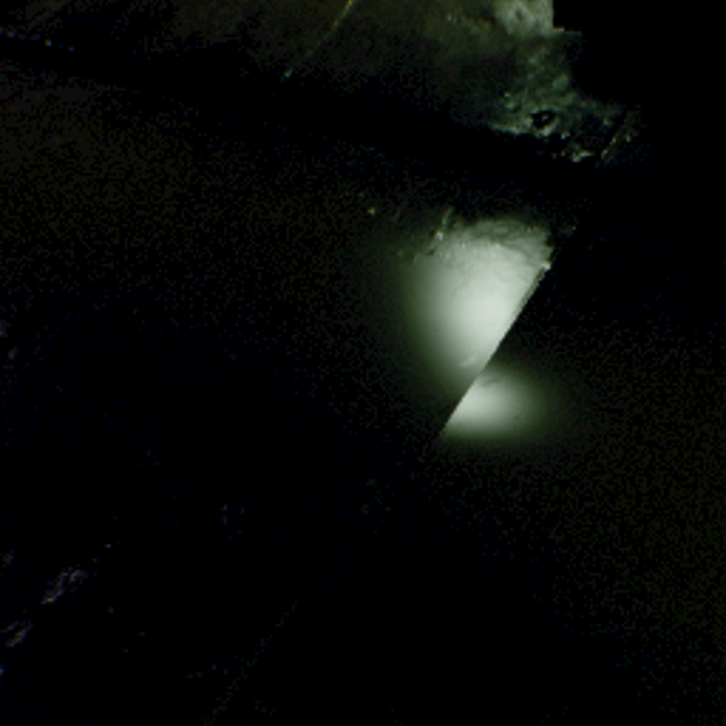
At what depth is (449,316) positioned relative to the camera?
2663 millimetres

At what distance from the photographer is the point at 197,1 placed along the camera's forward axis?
396 cm

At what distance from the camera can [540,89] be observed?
3.16 meters

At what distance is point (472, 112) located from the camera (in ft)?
10.3
